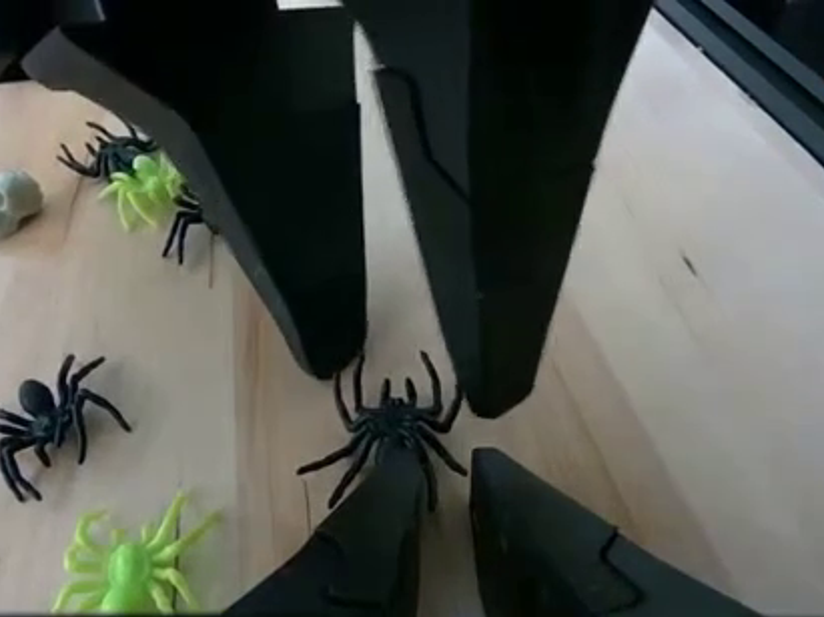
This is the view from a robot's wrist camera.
> After spinning the image half a turn, is the pale skull on the left-hand side?
(A) yes
(B) no
(B)
> Suppose the black spider and the pale skull swapped positions. From the camera's view, which side of the black spider would the pale skull sit on, left or right?
(A) right
(B) left
(A)
> Measuring in pixels up from the bottom edge of the photo, is the black spider at a greater height than the pale skull?
(A) yes
(B) no
(B)
